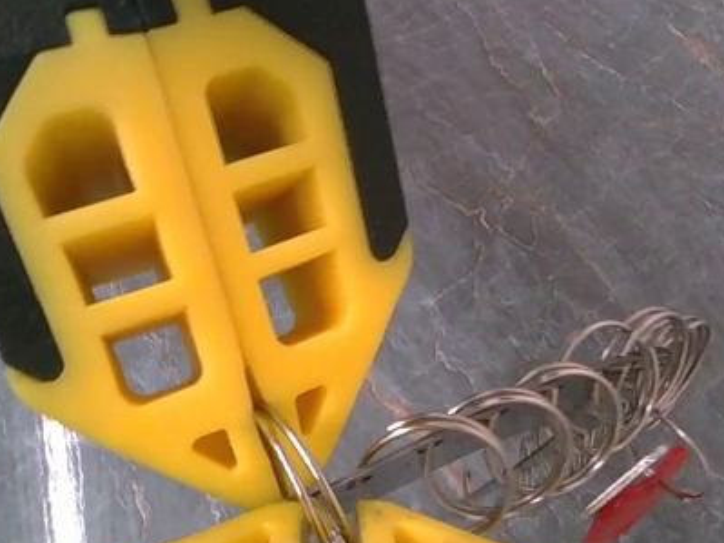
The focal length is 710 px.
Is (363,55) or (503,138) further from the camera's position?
(503,138)

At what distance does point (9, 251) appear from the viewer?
76mm

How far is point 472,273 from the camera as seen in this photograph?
321 mm

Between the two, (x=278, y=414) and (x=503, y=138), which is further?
(x=503, y=138)

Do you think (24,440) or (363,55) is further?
(24,440)

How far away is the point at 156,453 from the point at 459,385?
219 millimetres

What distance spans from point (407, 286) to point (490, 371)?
5.3 centimetres

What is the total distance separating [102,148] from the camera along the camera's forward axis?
0.084 meters

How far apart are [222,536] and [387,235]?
0.042 m

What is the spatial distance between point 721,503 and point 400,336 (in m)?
0.137

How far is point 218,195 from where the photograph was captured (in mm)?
85

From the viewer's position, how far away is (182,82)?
0.264 ft

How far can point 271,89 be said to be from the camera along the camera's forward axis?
8.7cm

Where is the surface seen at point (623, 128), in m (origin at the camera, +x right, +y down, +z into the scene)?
(0.131, -0.072, 0.360)

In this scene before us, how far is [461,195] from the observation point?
0.342 meters

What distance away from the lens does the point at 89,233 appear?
0.079m

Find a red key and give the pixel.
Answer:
(635, 502)

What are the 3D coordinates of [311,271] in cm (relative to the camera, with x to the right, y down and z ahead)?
(-0.7, 0.0, 9.9)
